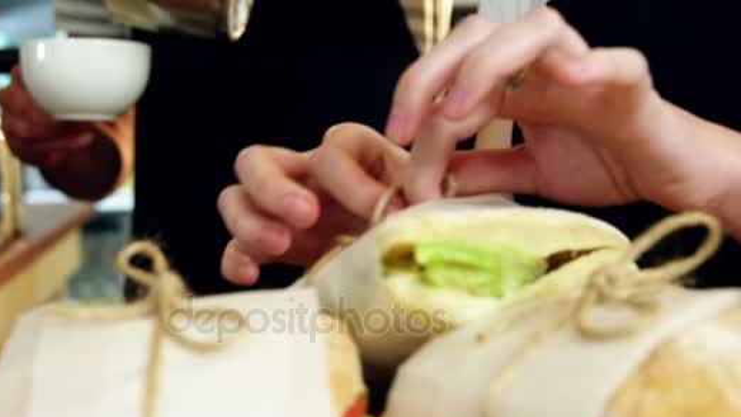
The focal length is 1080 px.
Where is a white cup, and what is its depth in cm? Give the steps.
Position in the image: (84, 76)
Edge pixels: (22, 73), (147, 77)
Apparent size = √((147 - 22)² + (77 - 73)²) = 125 px
Physical size ≈ 8.7 cm
Distance = focal length × physical size / apparent size = 1080 × 8.7 / 125 = 75.2 cm
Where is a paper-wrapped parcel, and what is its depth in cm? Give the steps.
Position in the image: (456, 267)
Edge pixels: (321, 302), (613, 227)
Apparent size = √((613 - 321)² + (302 - 227)²) = 301 px
Physical size ≈ 13.8 cm
Distance = focal length × physical size / apparent size = 1080 × 13.8 / 301 = 49.5 cm
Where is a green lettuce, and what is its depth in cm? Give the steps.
Position in the image: (477, 267)
Edge pixels: (414, 262), (546, 272)
Apparent size = √((546 - 414)² + (272 - 262)²) = 132 px
Physical size ≈ 6.0 cm
Distance = focal length × physical size / apparent size = 1080 × 6.0 / 132 = 49.1 cm
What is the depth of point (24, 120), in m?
0.872
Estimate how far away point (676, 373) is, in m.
0.428
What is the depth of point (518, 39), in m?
0.519
